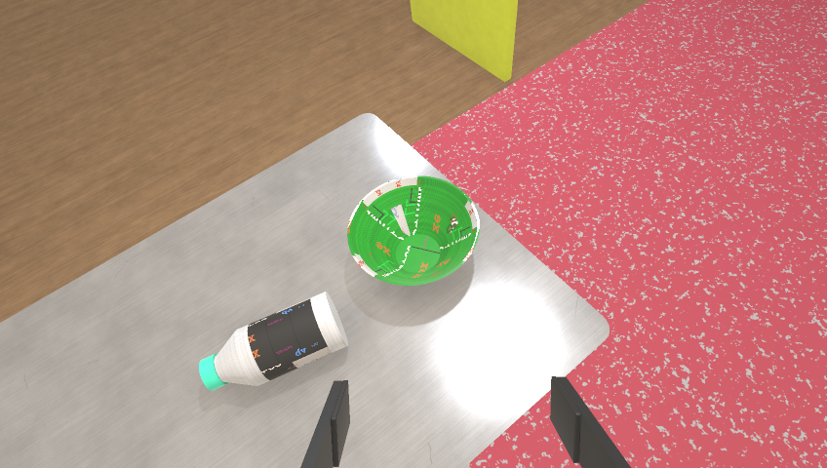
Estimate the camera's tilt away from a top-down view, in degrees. 34°
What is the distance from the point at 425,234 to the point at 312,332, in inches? 6.7 in
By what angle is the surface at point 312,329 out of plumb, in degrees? 63°
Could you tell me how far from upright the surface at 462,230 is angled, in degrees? 37°
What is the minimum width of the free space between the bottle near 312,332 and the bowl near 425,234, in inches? 1.6 in
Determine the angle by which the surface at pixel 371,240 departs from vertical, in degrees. 37°
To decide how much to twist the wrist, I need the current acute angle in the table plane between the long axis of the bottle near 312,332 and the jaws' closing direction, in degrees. 22°
